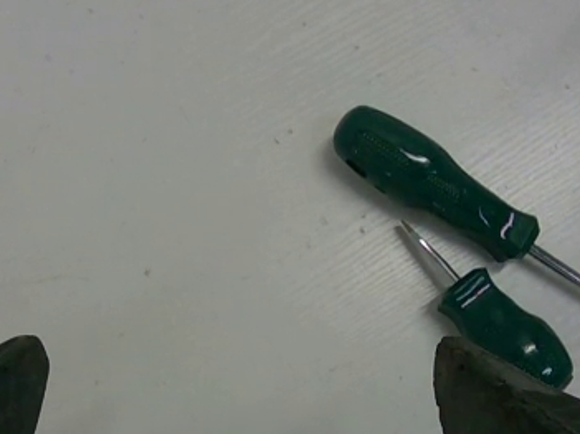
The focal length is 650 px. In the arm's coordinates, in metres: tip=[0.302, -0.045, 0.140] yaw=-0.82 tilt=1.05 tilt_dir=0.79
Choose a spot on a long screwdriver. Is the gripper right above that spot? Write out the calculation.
Long screwdriver: pixel (405, 164)
Spot straight below the gripper: (270, 369)
Gap right in the picture: about 0.059 m
Gap up in the picture: about 0.083 m
Picture right, in the arm's axes = (cos(yaw), sin(yaw)) = (cos(-0.82), sin(-0.82)) = (0.682, -0.731)
Picture up, in the arm's axes = (-sin(yaw), cos(yaw)) = (0.731, 0.682)
Move = gap right * picture right + gap up * picture up = 0.059 * (0.682, -0.731) + 0.083 * (0.731, 0.682) = (0.101, 0.013) m
New position = tip + move = (0.302, -0.045) + (0.101, 0.013) = (0.403, -0.032) m
Length of the move = sqrt(0.101^2 + 0.013^2) = 0.102 m
Lined up (within 0.02 m)? 0.102 >= 0.02, so no
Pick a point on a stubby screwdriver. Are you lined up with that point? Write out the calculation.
Stubby screwdriver: pixel (475, 304)
Spot straight below the gripper: (270, 369)
Gap right in the picture: about 0.085 m
Gap up in the picture: about 0.026 m
Picture right, in the arm's axes = (cos(yaw), sin(yaw)) = (cos(-0.82), sin(-0.82)) = (0.682, -0.731)
Picture up, in the arm's axes = (-sin(yaw), cos(yaw)) = (0.731, 0.682)
Move = gap right * picture right + gap up * picture up = 0.085 * (0.682, -0.731) + 0.026 * (0.731, 0.682) = (0.077, -0.044) m
New position = tip + move = (0.302, -0.045) + (0.077, -0.044) = (0.379, -0.089) m
Length of the move = sqrt(0.077^2 + (-0.044)^2) = 0.089 m
Lined up (within 0.02 m)? 0.089 >= 0.02, so no
